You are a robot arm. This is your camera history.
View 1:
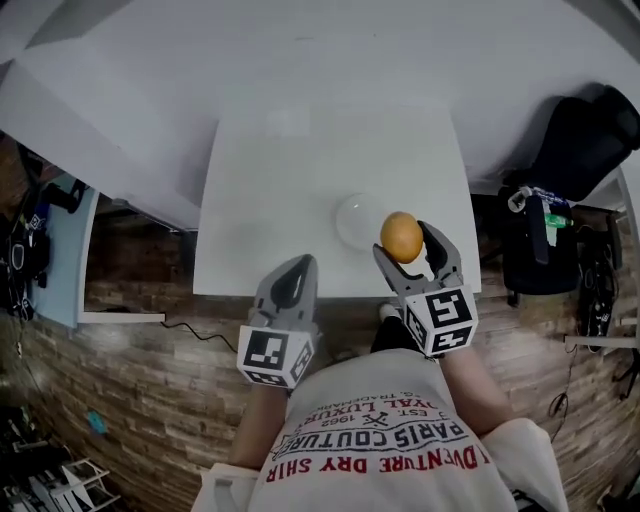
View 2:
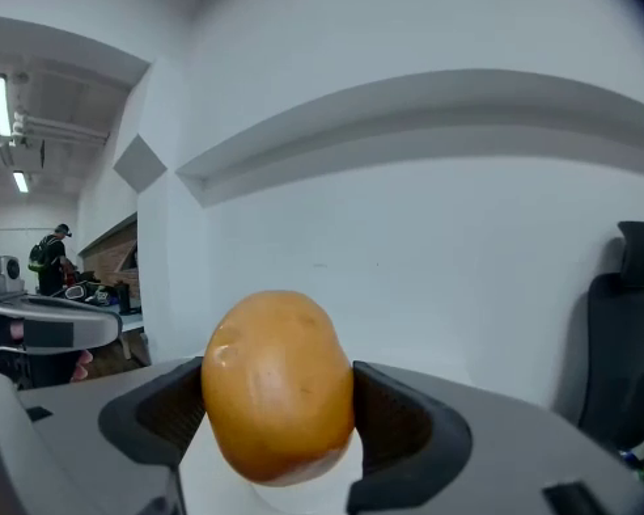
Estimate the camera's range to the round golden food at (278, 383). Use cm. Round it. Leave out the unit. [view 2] 8
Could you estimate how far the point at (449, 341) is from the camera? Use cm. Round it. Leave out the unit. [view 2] 49
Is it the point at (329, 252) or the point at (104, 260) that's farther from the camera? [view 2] point at (104, 260)
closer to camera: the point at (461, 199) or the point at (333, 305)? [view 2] point at (461, 199)
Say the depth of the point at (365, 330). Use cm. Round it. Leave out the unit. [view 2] 57
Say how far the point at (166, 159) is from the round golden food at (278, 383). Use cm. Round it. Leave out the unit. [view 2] 96
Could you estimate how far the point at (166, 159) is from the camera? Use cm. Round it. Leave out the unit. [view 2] 63
